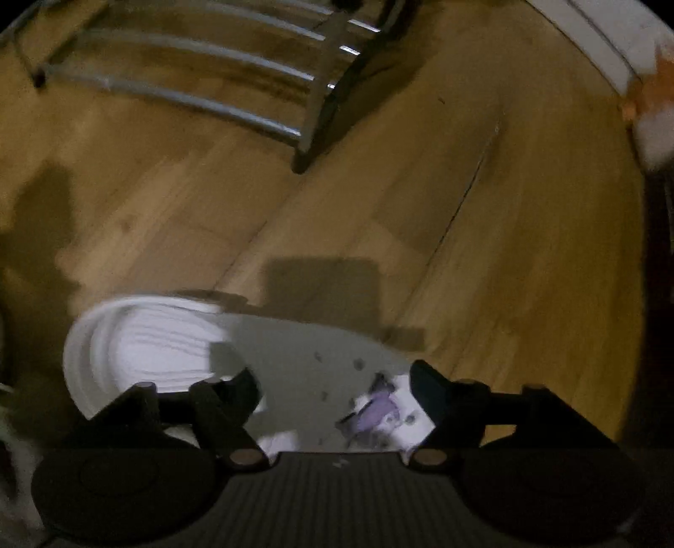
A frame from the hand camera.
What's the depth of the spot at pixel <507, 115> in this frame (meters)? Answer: 0.33 m.
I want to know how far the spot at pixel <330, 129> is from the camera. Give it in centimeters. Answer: 26 cm.
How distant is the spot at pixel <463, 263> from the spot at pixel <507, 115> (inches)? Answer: 10 in.
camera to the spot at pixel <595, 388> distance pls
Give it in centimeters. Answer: 30 cm.
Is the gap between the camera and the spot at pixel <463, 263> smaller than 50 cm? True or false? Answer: True.
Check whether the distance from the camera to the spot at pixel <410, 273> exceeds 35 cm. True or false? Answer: False.
